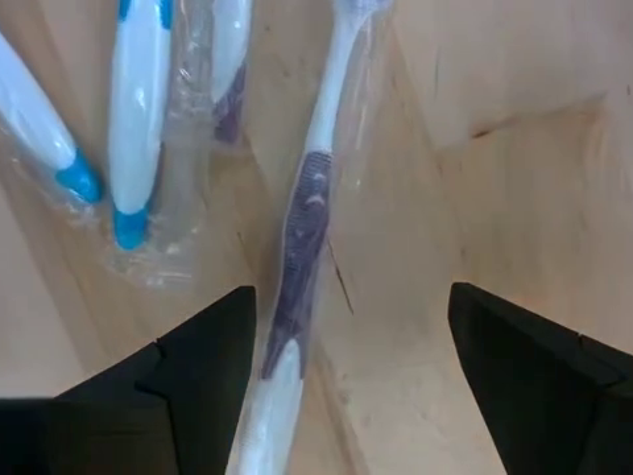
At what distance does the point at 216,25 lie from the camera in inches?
4.30

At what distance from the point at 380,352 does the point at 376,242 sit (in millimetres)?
31

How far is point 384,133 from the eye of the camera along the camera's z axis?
0.11m

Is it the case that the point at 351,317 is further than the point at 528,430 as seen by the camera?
Yes

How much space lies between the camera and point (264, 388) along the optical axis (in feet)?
0.40

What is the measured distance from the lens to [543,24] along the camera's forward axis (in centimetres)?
10.5

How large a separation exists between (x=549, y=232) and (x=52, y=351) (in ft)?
0.48

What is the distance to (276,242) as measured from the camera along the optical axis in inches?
4.71

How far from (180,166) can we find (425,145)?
6.6cm

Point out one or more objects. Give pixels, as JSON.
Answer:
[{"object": "clear wrapper", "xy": [302, 238]}]

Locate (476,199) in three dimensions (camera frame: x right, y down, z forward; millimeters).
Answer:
(42, -10, 112)

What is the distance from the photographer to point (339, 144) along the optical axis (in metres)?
0.11

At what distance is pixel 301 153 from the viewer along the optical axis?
0.381 feet

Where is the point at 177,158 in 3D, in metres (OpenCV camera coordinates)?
(-0.038, -0.021, 0.118)

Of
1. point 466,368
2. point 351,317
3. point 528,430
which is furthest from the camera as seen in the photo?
point 351,317

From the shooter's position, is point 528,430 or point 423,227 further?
point 423,227

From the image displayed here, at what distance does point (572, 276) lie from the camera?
11.1 centimetres

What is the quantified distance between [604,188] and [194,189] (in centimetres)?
10.8
